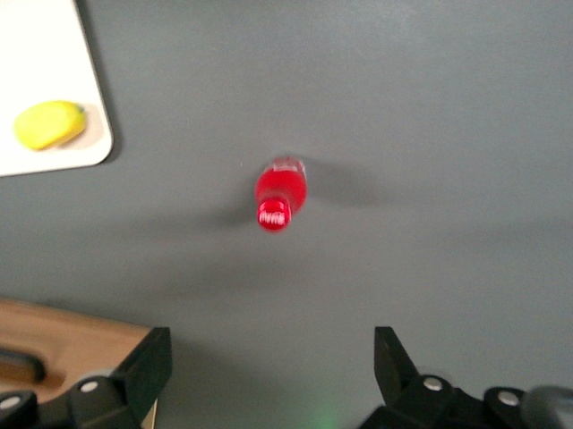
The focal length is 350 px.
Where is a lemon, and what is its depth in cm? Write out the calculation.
Position in the image: (49, 125)
Edge pixels: (15, 135), (84, 113)
Span in pixels = sqrt((84 - 15)^2 + (135 - 113)^2) = 72 px
Real span ≈ 8.3 cm
Distance from the camera = focal length * real span / span in pixels = 350 * 8.3 / 72 = 40.3 cm
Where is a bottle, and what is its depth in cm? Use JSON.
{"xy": [279, 194], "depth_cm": 29.0}
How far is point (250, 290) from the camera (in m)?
0.486
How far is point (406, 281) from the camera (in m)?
0.475
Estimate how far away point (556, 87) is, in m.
0.396
